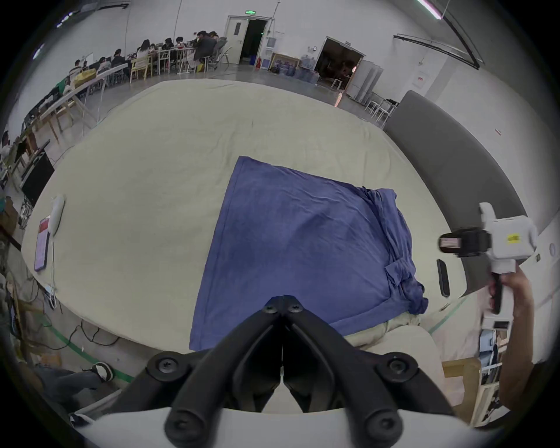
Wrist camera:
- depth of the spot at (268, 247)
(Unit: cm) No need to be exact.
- 31 cm
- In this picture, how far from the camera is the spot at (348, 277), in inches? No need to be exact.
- 12 in
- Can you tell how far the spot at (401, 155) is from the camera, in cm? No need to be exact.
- 93 cm
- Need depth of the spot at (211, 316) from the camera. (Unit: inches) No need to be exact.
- 9 in
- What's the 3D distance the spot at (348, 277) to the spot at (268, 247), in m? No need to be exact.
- 0.18 m
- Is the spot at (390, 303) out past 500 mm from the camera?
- nope
